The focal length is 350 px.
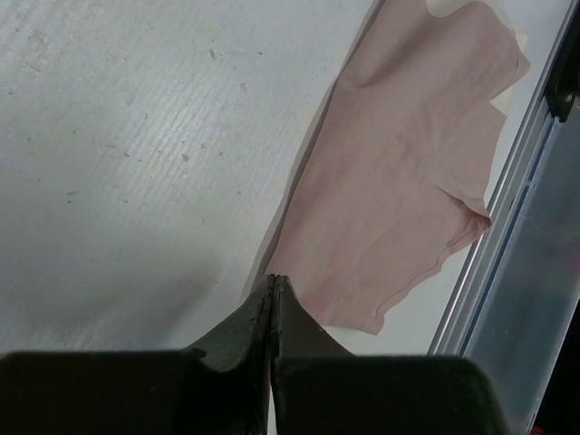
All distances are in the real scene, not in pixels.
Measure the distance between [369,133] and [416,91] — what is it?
4.8 cm

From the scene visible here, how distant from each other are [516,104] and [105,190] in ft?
1.243

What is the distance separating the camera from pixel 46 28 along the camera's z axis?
0.359ft

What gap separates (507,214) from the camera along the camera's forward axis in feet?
1.270

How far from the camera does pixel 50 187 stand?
0.389ft

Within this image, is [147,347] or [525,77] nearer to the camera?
[147,347]

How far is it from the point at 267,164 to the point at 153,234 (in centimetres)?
6.2

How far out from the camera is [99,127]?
0.124m

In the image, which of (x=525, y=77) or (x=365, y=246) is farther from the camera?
(x=525, y=77)

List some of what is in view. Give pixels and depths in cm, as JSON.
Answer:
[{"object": "cloth", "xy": [407, 163], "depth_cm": 24.1}]

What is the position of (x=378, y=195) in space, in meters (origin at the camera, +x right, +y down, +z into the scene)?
(0.054, -0.016, 0.231)

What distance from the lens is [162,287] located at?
0.497 feet

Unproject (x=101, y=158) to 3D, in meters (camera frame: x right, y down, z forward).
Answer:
(-0.070, -0.023, 0.127)

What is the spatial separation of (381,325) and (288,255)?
0.122 metres

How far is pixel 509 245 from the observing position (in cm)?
40.8

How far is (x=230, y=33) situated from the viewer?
0.147m

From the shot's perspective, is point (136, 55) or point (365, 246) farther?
point (365, 246)

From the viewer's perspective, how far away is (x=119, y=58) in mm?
123
